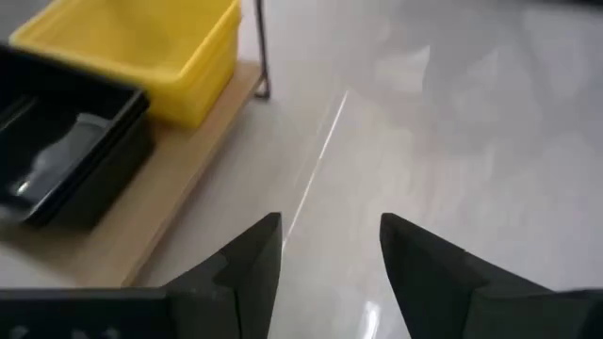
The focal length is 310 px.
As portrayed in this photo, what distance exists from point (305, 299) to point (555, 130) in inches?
15.04

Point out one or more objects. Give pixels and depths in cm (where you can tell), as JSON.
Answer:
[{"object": "yellow basket", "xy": [132, 47], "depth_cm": 34.6}, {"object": "black basket", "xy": [65, 141]}]

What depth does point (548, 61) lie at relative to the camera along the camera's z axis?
1.489 ft

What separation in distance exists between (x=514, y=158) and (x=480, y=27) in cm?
25.5

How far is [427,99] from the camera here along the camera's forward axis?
419 millimetres

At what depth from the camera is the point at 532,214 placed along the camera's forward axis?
338 mm

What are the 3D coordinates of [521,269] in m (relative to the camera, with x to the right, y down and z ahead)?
(0.222, 0.099, 0.309)

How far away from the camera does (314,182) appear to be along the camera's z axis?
0.35 m

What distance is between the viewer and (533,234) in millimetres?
326

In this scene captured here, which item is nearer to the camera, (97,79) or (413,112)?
(97,79)

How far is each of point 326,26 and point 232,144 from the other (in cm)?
27.0

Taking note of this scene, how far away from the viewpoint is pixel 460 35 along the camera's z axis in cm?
48.7

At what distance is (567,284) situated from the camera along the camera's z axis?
0.30m

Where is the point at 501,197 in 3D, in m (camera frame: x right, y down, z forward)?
(0.227, 0.028, 0.348)

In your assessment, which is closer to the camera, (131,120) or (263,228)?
(263,228)

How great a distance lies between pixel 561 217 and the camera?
1.104 feet

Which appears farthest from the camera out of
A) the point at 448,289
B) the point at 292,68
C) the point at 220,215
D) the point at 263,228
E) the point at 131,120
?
the point at 292,68

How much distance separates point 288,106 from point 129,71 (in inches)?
7.73
